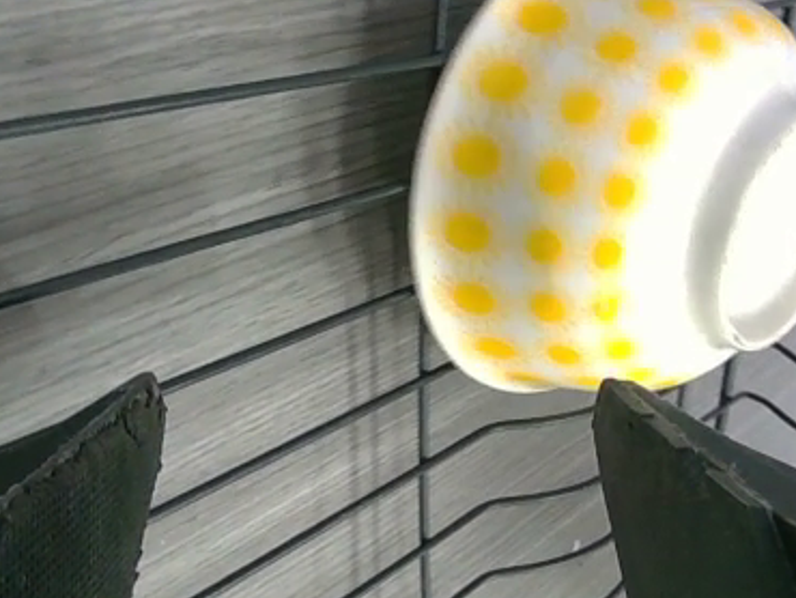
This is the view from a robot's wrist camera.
I need to move sideways to line up with the yellow-dotted bowl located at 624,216, and the move is 47 millimeters right.
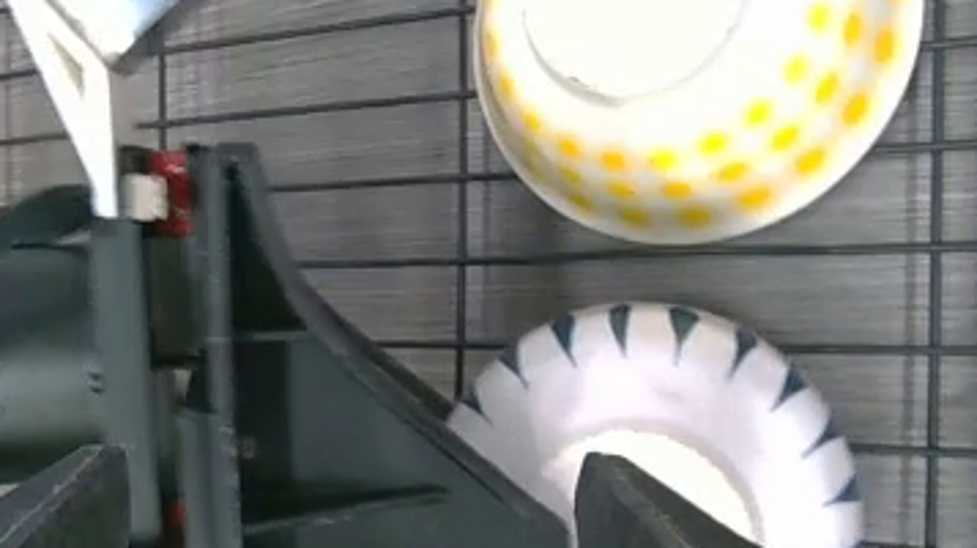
I need to move sideways to line up with the dish rack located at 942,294, and the move is 161 millimeters right.
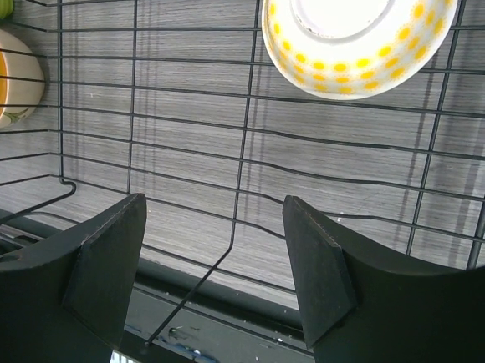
I need to move sideways to line up with the yellow-dotted bowl located at 349,29, and the move is 75 millimeters right.
